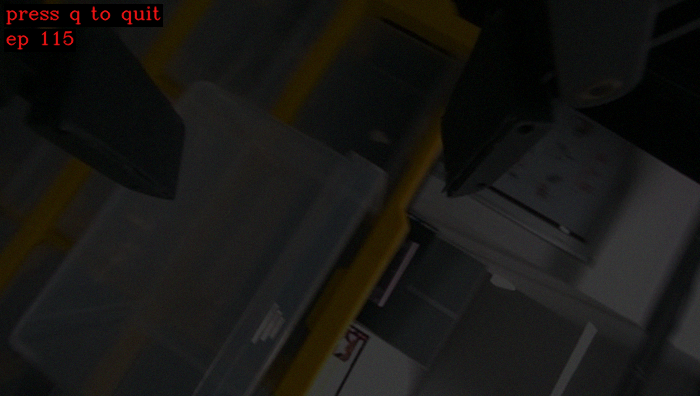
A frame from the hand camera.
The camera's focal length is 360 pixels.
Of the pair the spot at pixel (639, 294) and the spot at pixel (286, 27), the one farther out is the spot at pixel (639, 294).
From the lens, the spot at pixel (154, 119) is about 9 cm away.
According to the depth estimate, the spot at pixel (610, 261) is 138 cm from the camera.
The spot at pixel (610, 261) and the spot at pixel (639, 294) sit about 16 cm from each other.
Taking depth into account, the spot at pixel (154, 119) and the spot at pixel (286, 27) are 19 cm apart.
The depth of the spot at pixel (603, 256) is 138 cm.
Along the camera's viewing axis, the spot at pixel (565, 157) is 143 cm out.
